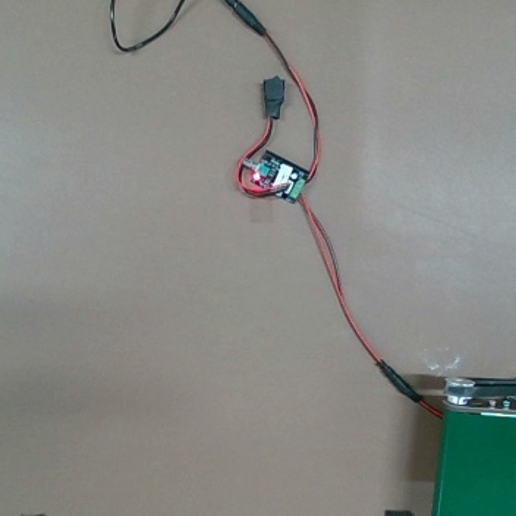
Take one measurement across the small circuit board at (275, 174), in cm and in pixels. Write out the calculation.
Real span ≈ 5.1 cm
Endpoints: (257, 165), (302, 188)
Apparent span = √((302 − 257)² + (188 − 165)²) = 51 px
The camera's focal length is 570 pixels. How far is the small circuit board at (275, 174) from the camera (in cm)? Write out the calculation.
Distance from the camera = focal length × real span ÷ apparent span = 570 × 5.1 ÷ 51 = 57.0 cm
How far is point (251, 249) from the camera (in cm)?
58.0
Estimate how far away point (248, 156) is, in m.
0.565
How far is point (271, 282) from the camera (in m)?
0.585
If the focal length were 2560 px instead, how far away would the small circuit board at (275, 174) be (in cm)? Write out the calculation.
Distance from the camera = focal length × real span ÷ apparent span = 2560 × 5.1 ÷ 51 = 256.0 cm
